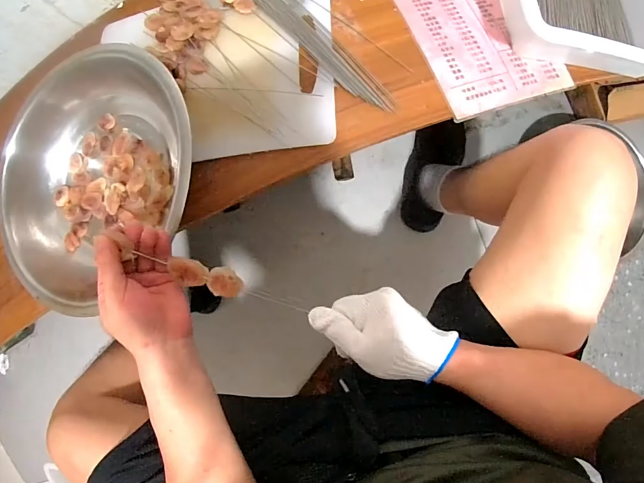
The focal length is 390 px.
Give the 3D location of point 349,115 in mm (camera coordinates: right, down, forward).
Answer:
(30, -162, 488)

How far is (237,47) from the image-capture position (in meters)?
0.49

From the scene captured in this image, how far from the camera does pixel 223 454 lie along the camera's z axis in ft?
1.00

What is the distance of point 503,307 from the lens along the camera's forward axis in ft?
1.19

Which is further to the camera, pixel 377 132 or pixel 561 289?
pixel 377 132

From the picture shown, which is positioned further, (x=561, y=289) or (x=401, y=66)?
(x=401, y=66)

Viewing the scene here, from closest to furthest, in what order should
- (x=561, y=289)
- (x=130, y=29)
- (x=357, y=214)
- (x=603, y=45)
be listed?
(x=561, y=289) < (x=603, y=45) < (x=130, y=29) < (x=357, y=214)

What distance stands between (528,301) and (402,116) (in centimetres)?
28.1

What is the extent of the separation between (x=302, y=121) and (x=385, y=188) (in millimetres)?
342

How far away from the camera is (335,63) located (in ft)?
1.60

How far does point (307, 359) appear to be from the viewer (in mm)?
746

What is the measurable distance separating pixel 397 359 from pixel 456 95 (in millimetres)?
354

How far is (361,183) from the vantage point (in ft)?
2.60

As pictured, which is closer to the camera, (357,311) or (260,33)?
(357,311)

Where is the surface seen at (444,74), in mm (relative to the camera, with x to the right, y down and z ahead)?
(156, -233, 484)

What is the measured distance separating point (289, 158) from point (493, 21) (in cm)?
36.1

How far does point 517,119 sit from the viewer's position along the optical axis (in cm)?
76.5

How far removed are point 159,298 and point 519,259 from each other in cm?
33.9

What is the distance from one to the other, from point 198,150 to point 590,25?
62.6 cm

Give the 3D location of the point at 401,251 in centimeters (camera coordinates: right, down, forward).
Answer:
(15.9, 1.9, 78.2)

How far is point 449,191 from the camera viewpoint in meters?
0.58

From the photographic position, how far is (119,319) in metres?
0.29

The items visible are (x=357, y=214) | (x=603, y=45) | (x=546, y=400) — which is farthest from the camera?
(x=357, y=214)
